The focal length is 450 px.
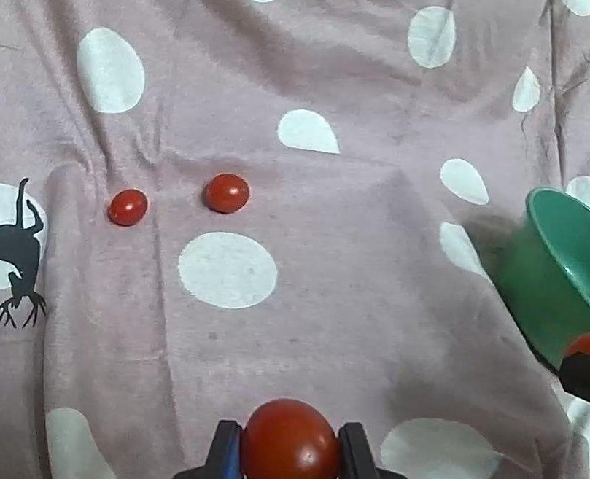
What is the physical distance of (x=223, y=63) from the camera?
15.06 inches

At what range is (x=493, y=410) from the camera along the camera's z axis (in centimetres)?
24.5

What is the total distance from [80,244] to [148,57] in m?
0.175

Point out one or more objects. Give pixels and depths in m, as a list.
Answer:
- bowl (549, 262): 0.293 m
- spotted cloth (75, 357): 0.190 m

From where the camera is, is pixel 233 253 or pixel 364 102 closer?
pixel 233 253

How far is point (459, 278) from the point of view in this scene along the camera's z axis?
1.050 feet

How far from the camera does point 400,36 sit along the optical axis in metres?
0.419

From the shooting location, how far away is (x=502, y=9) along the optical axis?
17.21 inches

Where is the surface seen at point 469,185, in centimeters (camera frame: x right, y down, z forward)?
(20.6, -7.0, 50.6)

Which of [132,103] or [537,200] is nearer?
[132,103]

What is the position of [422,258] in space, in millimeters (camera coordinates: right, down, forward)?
(99, 13, 340)

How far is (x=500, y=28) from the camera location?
1.488 feet

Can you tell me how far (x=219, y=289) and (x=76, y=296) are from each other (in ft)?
0.324

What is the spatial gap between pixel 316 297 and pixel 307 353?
0.049 metres

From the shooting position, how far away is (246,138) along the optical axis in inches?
14.78

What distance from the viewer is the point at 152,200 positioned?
0.333m

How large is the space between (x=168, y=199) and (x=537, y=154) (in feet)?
1.583

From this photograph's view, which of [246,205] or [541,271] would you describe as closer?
[541,271]
